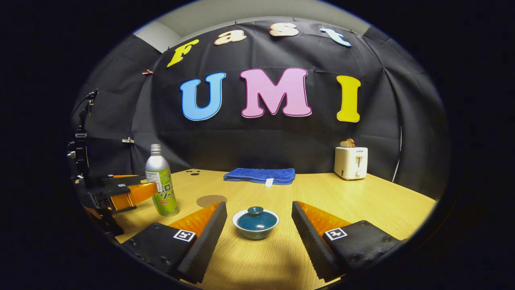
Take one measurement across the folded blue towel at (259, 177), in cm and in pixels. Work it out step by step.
True size ≈ 36.2 cm
Edges: (223, 177), (295, 177)
Apparent size = 295 − 223 = 72 px
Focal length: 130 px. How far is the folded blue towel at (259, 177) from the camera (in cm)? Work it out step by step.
Distance from the camera = focal length × true size / apparent size = 130 × 36.2 / 72 = 65.4 cm
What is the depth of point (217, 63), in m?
0.621
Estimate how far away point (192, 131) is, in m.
0.758
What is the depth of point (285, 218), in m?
0.260
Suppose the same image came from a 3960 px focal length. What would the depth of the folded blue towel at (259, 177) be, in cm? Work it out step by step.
Distance from the camera = focal length × true size / apparent size = 3960 × 36.2 / 72 = 1991.0 cm
